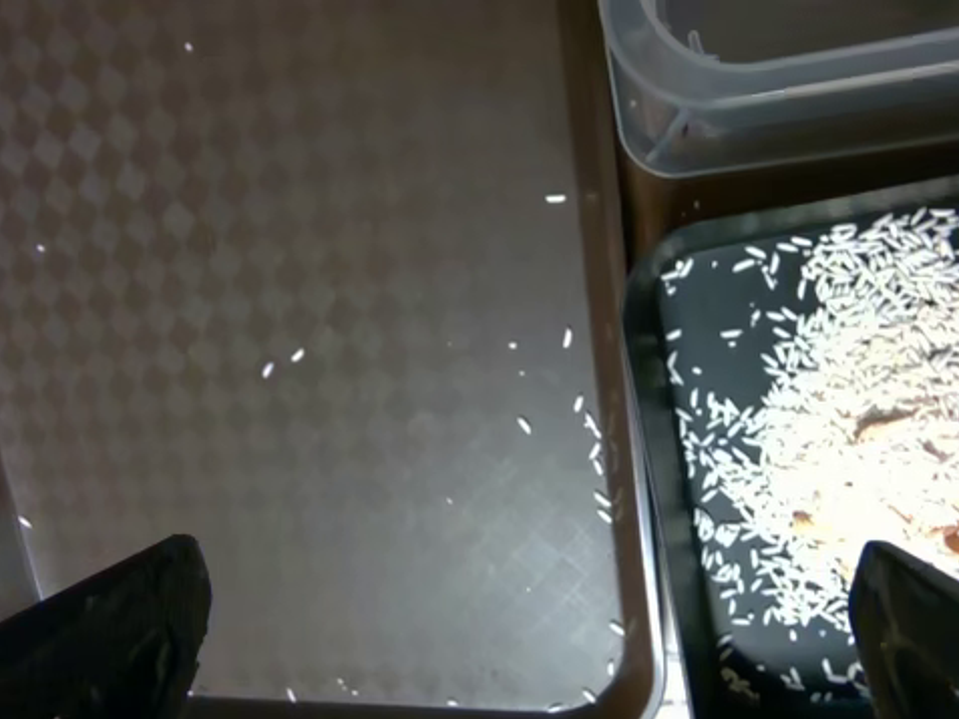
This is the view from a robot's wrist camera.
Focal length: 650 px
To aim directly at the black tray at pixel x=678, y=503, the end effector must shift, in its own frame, down.
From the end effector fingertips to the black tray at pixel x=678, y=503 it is 14.2 cm.
